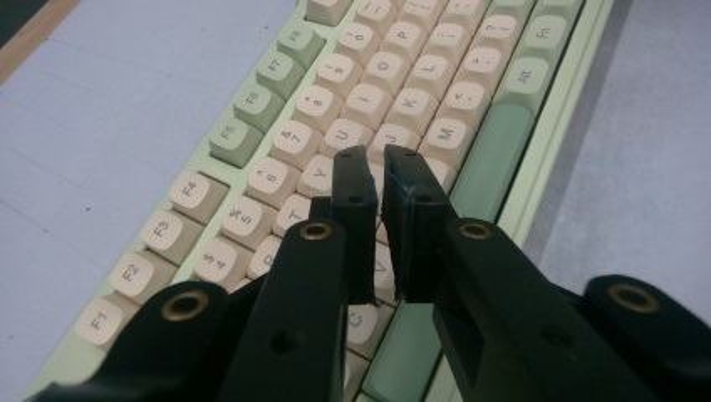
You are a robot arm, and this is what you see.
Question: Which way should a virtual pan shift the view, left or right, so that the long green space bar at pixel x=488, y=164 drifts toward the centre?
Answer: Right.

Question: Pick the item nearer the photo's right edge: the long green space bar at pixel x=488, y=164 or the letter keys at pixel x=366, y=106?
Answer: The long green space bar.

